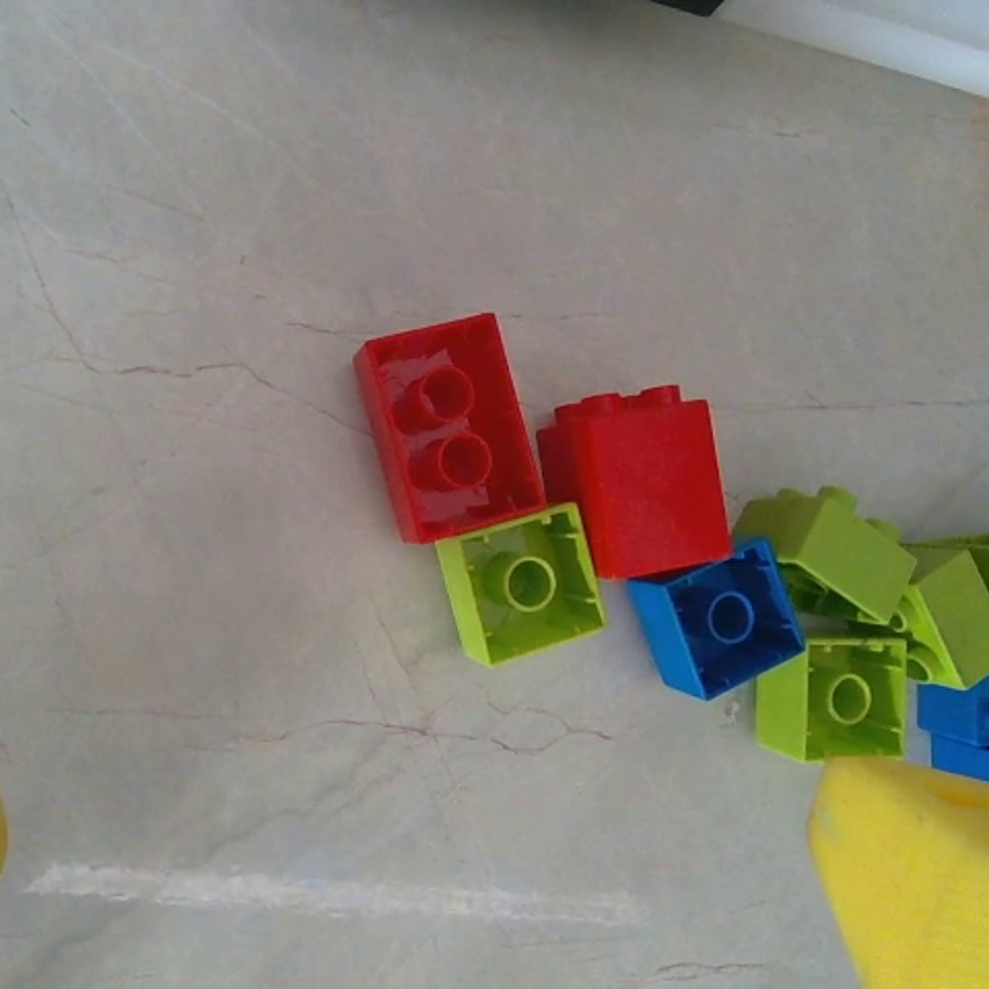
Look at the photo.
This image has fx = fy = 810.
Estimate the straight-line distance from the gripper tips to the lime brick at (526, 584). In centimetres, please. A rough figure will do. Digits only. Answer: 11
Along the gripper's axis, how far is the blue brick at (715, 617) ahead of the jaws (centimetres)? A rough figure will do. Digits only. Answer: 10
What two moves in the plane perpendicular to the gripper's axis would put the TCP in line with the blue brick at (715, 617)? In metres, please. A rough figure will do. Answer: right by 0.08; down by 0.05
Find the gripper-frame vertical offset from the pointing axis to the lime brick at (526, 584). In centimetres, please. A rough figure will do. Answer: down by 3
